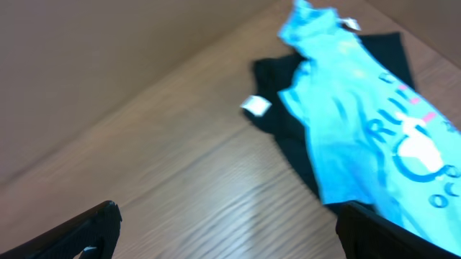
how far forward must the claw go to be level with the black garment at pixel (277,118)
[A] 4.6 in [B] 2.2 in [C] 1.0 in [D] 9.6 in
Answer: [D] 9.6 in
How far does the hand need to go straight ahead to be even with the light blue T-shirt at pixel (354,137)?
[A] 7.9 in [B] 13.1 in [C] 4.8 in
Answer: [A] 7.9 in
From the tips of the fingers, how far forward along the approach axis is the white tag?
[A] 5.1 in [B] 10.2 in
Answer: [B] 10.2 in
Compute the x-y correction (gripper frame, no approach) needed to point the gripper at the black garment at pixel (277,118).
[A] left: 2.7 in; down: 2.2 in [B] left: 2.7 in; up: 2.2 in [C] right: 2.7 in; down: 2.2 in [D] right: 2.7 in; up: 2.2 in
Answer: [C] right: 2.7 in; down: 2.2 in
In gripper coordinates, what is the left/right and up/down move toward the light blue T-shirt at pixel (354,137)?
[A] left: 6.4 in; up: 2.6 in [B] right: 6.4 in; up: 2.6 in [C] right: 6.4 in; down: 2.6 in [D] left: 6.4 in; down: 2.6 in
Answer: [C] right: 6.4 in; down: 2.6 in
